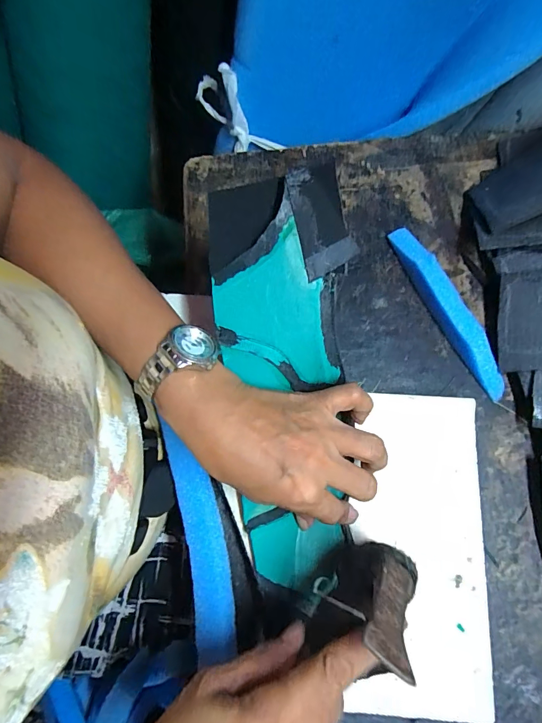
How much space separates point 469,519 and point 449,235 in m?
0.26

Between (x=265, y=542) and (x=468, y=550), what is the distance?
14.9 cm

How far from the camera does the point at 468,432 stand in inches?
12.30

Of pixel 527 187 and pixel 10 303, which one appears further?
pixel 527 187

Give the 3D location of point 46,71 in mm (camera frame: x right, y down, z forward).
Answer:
(-353, -455, 610)

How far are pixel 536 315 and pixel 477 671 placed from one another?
0.894ft

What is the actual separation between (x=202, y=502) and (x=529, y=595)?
261 millimetres

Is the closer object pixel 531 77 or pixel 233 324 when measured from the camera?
pixel 233 324

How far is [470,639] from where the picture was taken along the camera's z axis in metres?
0.27

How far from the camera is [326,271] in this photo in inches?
9.72

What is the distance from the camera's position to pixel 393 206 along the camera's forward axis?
15.59 inches

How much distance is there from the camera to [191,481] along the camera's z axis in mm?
301

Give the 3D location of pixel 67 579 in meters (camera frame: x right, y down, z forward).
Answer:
(-0.096, 0.103, 0.183)

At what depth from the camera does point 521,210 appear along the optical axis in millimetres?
341

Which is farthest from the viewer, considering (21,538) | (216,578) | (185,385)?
(216,578)

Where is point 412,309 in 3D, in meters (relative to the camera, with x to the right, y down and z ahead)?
(0.134, -0.049, 0.367)

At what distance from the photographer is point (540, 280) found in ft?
1.09

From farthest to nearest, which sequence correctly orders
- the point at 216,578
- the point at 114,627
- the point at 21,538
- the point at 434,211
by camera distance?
the point at 434,211
the point at 114,627
the point at 216,578
the point at 21,538

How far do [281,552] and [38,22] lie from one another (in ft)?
2.47

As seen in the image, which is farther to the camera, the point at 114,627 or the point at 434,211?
the point at 434,211

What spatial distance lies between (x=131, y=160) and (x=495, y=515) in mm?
918

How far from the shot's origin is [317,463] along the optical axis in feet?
0.75

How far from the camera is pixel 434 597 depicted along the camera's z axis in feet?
0.92
